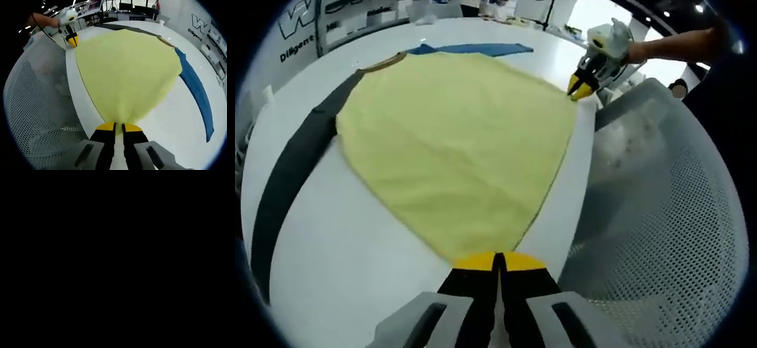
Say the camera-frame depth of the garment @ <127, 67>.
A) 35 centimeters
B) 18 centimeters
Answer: B
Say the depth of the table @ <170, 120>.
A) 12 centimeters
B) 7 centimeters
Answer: A
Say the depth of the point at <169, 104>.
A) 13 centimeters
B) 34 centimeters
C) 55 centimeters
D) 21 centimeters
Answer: A
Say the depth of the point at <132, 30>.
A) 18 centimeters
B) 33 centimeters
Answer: B
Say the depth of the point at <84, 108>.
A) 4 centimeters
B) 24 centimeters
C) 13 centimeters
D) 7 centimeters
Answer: C
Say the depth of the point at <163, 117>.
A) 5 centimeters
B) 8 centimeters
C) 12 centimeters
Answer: C
